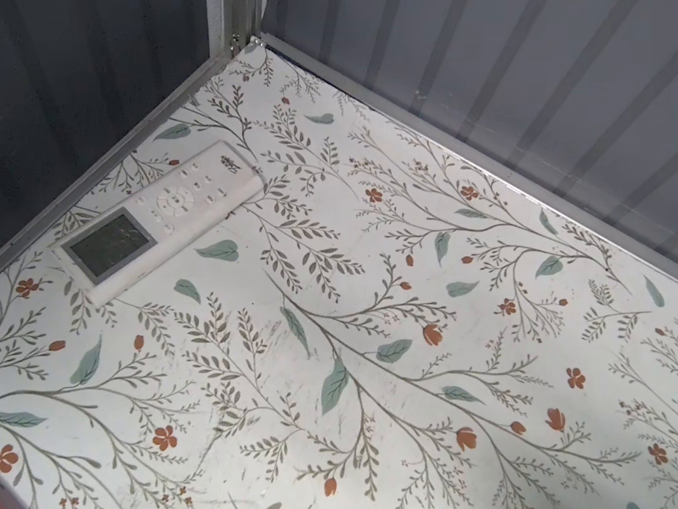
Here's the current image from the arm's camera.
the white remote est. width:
2 in
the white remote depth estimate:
13 in
